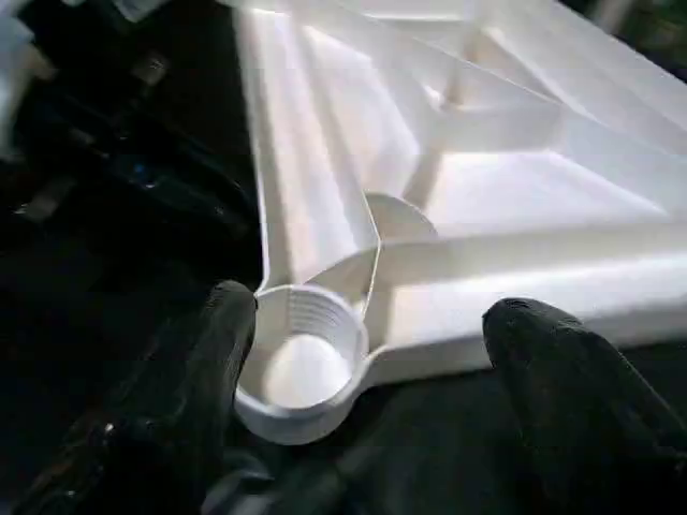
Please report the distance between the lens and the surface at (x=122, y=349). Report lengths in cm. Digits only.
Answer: 21
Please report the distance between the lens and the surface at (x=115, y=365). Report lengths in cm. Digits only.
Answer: 20
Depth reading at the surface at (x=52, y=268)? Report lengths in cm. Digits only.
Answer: 24
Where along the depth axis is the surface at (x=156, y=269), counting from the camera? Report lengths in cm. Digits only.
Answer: 24
